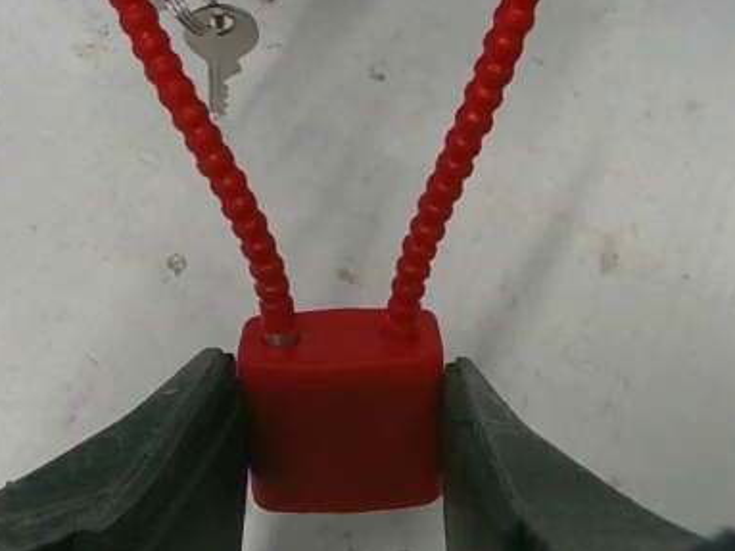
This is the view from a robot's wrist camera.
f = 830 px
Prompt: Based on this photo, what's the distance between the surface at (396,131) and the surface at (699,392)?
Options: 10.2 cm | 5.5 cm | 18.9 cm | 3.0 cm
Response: 10.2 cm

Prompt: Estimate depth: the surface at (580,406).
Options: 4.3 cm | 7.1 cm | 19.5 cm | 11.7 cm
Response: 19.5 cm

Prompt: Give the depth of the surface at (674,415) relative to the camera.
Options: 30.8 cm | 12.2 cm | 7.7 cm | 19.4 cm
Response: 19.4 cm

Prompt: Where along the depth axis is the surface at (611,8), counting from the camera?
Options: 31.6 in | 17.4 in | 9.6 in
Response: 9.6 in

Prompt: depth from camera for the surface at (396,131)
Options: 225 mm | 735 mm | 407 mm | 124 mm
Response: 225 mm

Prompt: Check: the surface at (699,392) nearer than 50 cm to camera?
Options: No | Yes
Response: Yes

